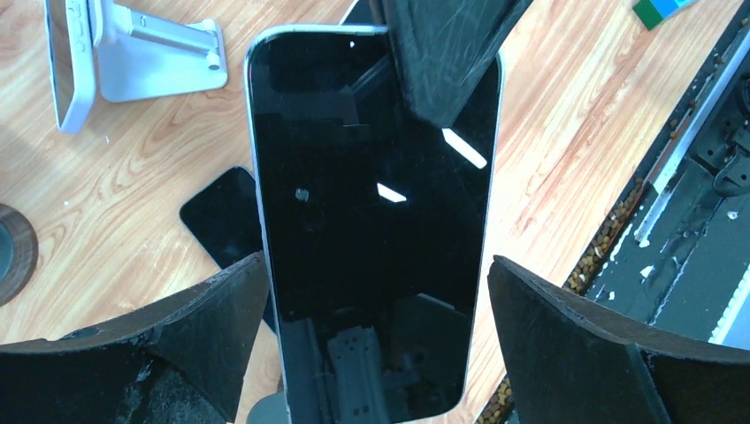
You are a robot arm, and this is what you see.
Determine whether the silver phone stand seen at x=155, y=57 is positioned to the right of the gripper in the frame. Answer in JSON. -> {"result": false}
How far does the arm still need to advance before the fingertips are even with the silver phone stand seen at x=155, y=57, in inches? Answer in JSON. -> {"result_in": 9.7}
